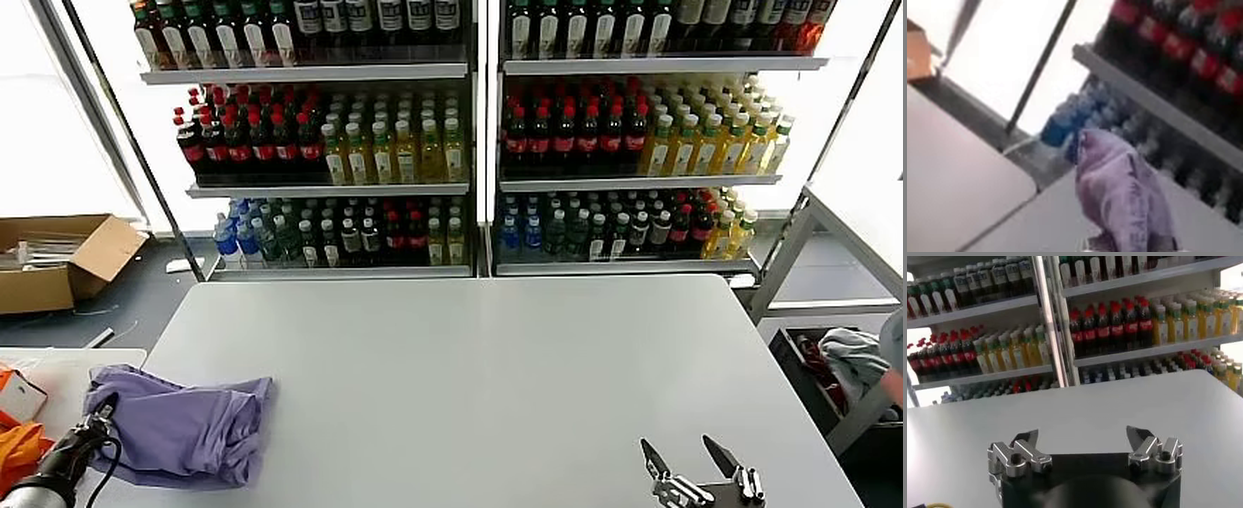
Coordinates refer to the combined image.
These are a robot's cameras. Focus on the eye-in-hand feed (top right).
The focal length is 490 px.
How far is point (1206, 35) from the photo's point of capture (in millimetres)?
1057

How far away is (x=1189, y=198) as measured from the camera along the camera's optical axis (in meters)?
0.593

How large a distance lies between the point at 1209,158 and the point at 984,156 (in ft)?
3.174

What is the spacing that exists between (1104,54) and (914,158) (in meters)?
0.771

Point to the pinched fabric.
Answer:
(1122, 201)

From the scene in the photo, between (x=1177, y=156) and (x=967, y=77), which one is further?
(x=967, y=77)

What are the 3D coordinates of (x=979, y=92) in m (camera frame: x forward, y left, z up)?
(2.028, 0.383, 0.137)

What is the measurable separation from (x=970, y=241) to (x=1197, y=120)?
797mm

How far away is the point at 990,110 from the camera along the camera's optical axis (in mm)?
2007

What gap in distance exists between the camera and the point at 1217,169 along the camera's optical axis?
130.8cm

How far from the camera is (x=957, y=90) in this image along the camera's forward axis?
6.694 feet

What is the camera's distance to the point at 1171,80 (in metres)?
1.108

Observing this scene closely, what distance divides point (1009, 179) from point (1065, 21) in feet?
2.195

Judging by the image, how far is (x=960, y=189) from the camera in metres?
0.427

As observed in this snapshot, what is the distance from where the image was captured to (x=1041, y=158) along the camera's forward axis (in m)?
1.218

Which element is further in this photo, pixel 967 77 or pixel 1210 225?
pixel 967 77

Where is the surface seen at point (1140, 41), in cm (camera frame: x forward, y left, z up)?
(110.8, -14.9, 19.1)
